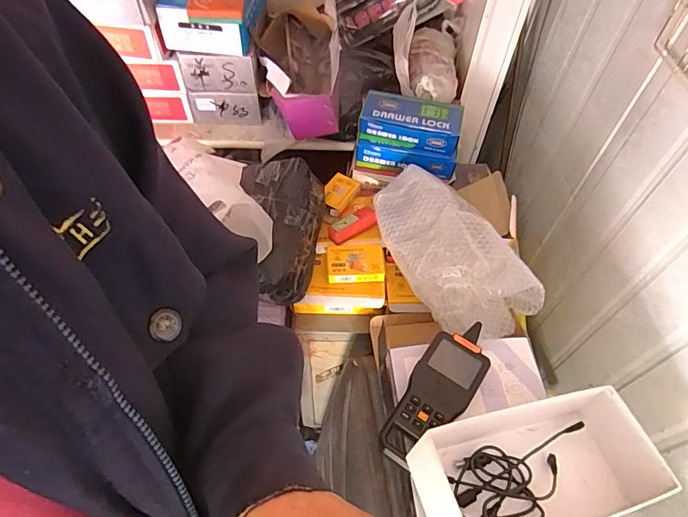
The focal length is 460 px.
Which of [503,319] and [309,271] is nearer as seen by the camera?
[503,319]

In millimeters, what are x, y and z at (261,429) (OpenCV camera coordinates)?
(-49, 101, 271)

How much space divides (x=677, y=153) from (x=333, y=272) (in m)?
0.502

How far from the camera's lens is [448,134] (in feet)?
2.535

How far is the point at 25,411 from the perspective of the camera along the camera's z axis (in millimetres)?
172

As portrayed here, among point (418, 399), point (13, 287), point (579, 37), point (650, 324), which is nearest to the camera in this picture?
point (13, 287)

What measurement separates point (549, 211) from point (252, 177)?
59.1cm

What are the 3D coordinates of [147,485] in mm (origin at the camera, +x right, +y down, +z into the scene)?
(-96, 111, 224)

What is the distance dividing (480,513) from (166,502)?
376mm

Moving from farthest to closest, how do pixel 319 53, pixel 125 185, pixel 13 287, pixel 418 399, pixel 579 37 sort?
pixel 319 53 > pixel 579 37 > pixel 418 399 > pixel 125 185 > pixel 13 287

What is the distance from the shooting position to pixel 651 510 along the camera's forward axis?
614 millimetres

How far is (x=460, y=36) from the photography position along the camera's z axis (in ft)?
3.037

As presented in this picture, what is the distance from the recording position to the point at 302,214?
73.9cm

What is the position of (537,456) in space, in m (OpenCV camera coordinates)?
(0.228, 0.233, 0.537)

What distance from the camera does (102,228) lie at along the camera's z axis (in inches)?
8.81

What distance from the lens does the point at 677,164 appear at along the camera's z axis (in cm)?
56.6

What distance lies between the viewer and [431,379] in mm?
582

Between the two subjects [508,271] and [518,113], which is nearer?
[508,271]

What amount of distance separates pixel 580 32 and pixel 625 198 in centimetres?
33.2

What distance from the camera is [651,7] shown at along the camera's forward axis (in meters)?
0.600

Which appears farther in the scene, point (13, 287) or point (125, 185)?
point (125, 185)

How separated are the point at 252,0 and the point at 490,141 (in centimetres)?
61.6

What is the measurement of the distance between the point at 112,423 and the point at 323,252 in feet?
2.011
